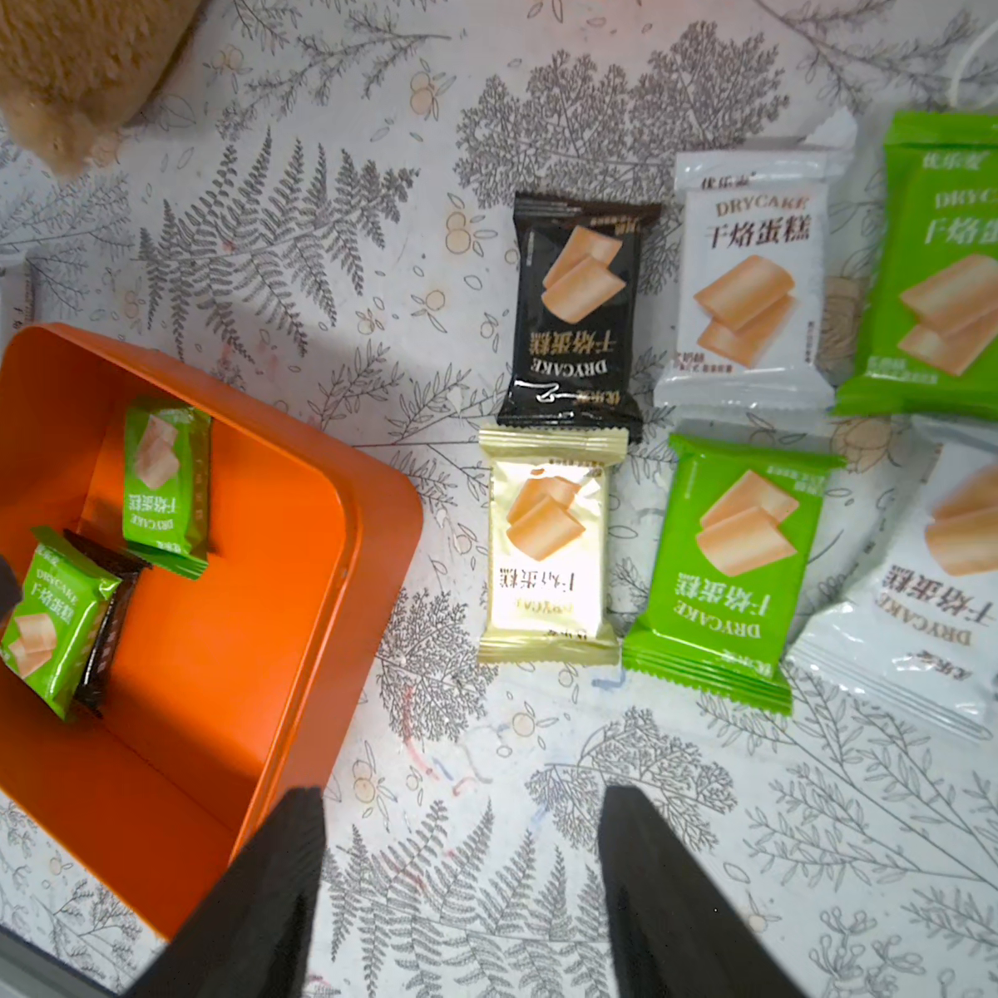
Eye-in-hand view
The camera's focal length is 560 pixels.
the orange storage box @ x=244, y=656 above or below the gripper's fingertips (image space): above
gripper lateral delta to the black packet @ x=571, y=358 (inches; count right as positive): 1.5
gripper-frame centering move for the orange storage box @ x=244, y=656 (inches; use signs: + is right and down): -4.2, 3.8
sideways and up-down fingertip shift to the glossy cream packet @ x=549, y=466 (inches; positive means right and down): 1.2, -0.3
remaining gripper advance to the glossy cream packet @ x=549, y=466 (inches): 4.8
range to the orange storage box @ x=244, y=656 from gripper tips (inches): 8.0
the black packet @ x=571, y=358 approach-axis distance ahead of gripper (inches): 5.5
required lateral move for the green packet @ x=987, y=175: right
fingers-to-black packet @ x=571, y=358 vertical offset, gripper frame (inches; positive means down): -1.6
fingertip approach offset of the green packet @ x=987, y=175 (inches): 4.9
